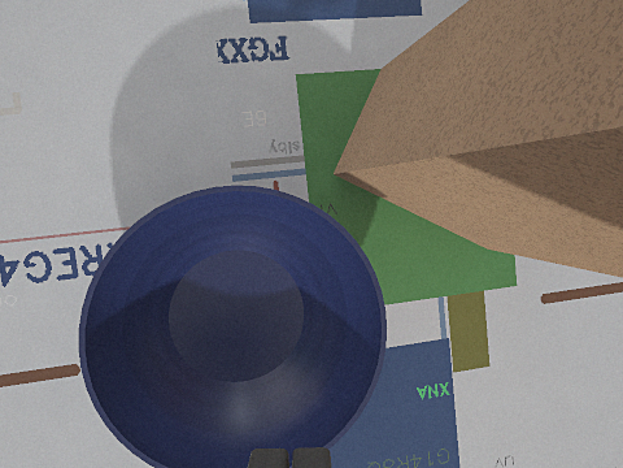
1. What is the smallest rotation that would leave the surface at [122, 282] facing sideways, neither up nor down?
About 33°.
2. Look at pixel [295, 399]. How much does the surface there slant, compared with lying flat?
About 49°.
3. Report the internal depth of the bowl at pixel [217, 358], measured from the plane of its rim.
About 3.1 cm.
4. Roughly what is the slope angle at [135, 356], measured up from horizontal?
About 50°.
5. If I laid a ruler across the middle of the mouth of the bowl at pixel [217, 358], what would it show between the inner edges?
About 8.9 cm.
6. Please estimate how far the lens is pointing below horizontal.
About 80°.
